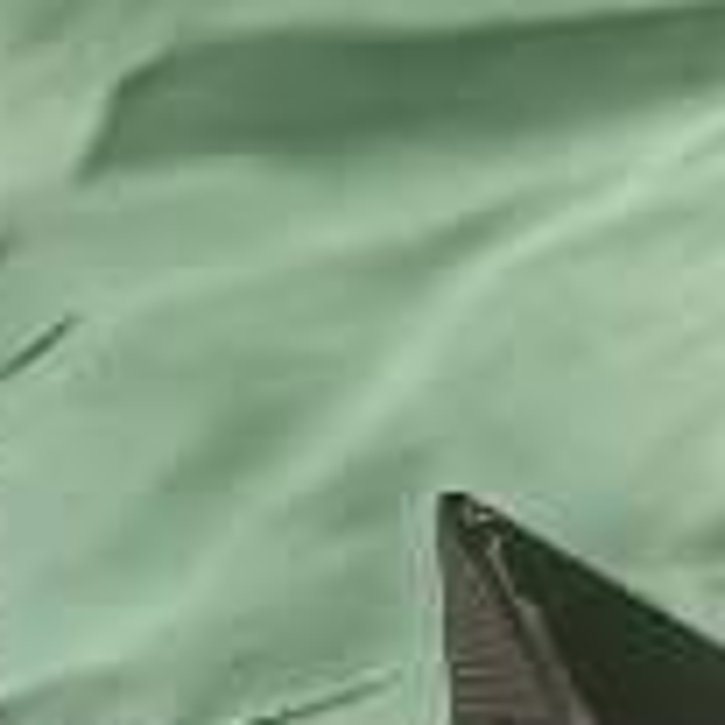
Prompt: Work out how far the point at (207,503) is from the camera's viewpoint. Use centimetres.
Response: Depth: 32cm.

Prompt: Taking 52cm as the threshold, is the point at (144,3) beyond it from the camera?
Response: No.

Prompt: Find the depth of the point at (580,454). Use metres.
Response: Its depth is about 0.37m.

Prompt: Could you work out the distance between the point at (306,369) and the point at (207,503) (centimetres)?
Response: It comes to 4cm.

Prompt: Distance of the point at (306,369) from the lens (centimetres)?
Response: 30cm, roughly.

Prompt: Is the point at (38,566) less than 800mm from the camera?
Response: Yes.

